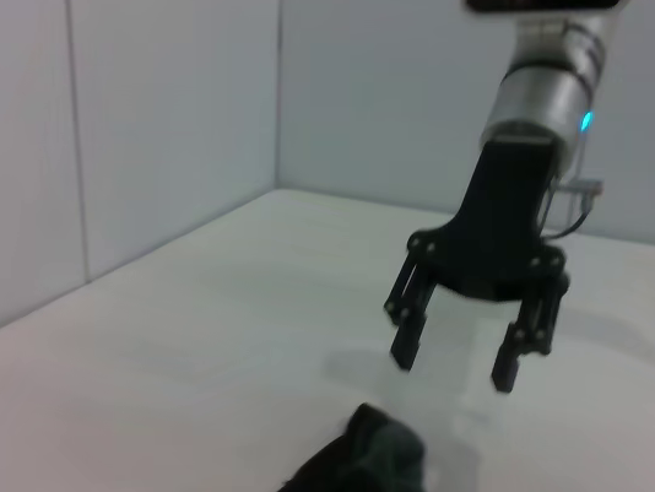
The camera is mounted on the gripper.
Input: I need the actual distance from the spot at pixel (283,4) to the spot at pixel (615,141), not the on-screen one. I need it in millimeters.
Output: 427
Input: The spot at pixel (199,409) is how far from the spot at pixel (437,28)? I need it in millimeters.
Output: 563
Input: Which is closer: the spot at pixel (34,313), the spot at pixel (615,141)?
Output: spot at pixel (34,313)
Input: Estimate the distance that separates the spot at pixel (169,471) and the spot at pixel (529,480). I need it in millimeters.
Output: 216
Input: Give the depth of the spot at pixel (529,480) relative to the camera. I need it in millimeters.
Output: 452
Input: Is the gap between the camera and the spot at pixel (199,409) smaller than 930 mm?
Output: Yes
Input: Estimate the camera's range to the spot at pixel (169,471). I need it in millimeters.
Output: 444
